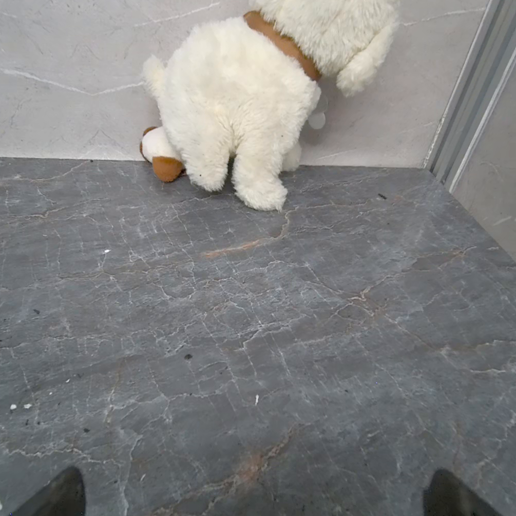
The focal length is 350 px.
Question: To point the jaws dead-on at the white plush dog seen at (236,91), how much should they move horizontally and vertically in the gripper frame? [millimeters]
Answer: 24 mm left / 95 mm up

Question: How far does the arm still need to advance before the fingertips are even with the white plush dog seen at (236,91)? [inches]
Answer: 10.5 in

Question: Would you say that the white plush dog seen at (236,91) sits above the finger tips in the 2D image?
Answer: yes

